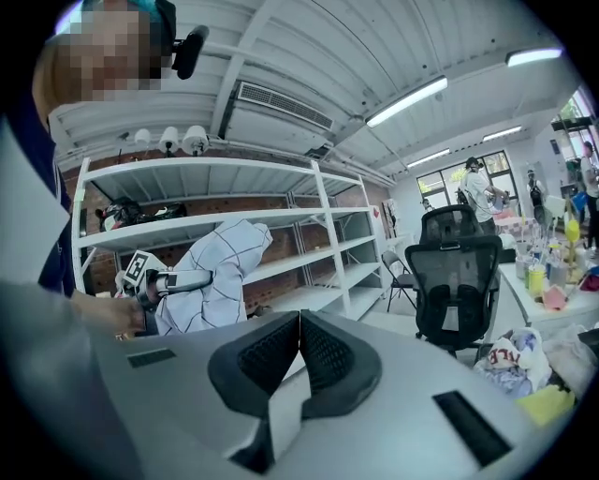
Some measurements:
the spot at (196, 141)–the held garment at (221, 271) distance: 1.22 m
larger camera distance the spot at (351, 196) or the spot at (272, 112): The spot at (351, 196)
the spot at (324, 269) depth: 2.13 m
